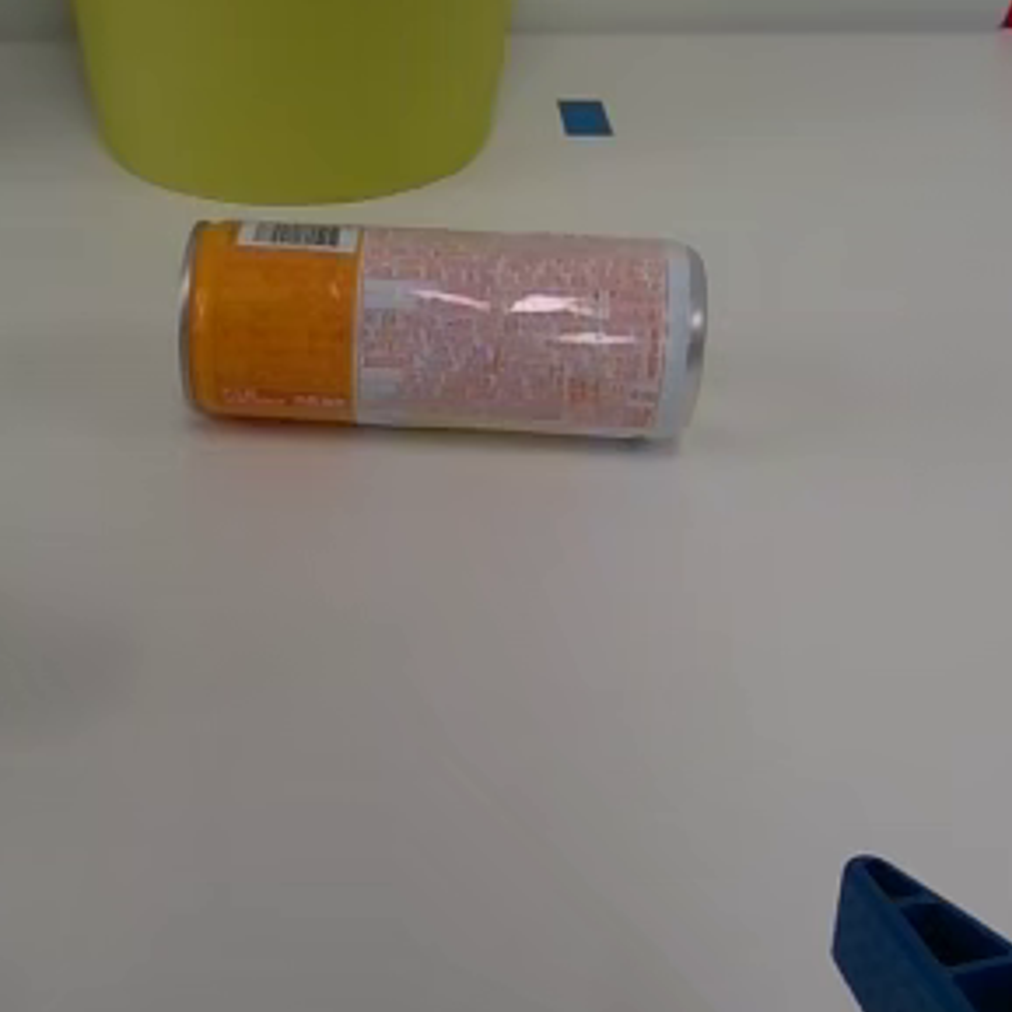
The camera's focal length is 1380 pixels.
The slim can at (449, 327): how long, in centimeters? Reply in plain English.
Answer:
Measured along its longest side, the slim can at (449, 327) is about 13.0 cm.
